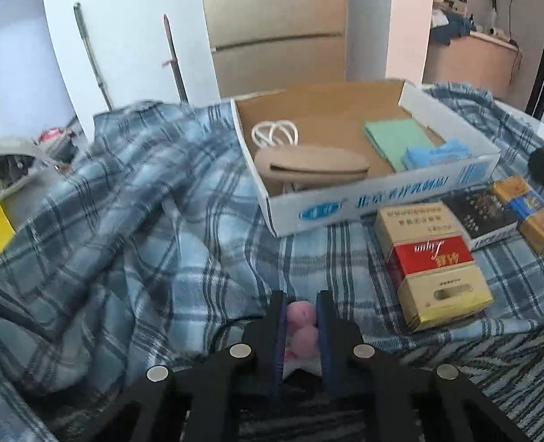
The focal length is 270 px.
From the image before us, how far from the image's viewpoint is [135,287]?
164 mm

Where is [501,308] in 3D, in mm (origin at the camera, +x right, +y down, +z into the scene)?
(162, 62, 135)

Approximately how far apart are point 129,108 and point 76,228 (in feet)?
0.699

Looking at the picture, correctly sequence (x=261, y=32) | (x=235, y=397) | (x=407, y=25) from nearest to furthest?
1. (x=235, y=397)
2. (x=261, y=32)
3. (x=407, y=25)

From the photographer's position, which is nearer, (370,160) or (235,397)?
(235,397)

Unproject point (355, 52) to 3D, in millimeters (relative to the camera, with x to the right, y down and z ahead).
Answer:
(451, -972, 1297)

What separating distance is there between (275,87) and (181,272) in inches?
39.72

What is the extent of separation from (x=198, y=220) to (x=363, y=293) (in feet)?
0.466

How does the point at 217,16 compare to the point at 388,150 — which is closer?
the point at 388,150

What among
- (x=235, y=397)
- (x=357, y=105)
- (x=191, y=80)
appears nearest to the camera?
(x=235, y=397)

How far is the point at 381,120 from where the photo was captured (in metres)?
0.310

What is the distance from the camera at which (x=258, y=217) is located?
216 millimetres

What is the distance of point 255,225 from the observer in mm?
207

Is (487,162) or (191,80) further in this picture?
(191,80)

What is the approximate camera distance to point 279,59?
0.915m

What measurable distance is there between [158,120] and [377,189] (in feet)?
1.040

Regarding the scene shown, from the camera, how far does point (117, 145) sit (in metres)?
0.294

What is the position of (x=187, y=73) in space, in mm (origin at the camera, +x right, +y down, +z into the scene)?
(-493, -819, 1319)

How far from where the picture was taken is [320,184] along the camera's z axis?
169mm

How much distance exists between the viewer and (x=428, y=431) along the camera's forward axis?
0.159 feet

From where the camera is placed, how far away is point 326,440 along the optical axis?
83 mm

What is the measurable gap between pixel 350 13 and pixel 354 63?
12.37 inches

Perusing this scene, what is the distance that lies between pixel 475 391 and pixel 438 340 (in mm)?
89
